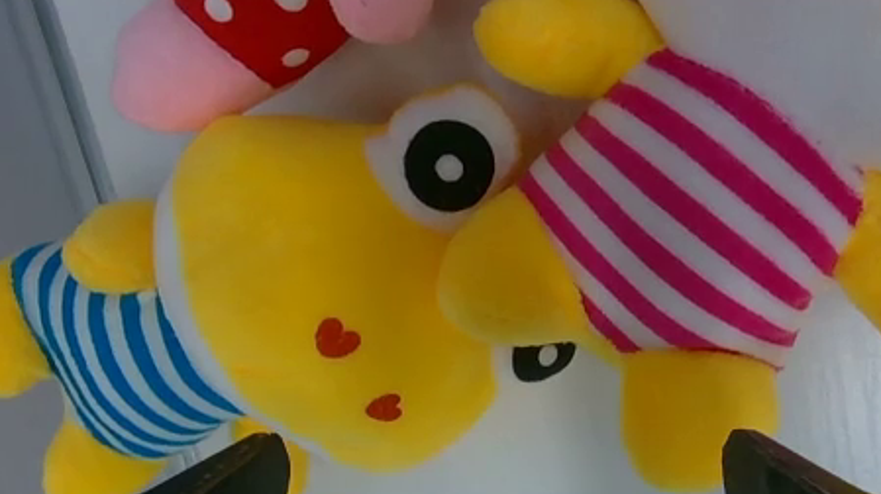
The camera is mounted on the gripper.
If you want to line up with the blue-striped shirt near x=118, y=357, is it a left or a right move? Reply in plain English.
Left.
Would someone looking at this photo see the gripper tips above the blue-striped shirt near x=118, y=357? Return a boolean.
False.
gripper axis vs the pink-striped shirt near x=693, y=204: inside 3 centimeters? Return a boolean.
false
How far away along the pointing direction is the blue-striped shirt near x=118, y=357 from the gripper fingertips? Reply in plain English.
Looks like 7.3 centimeters.
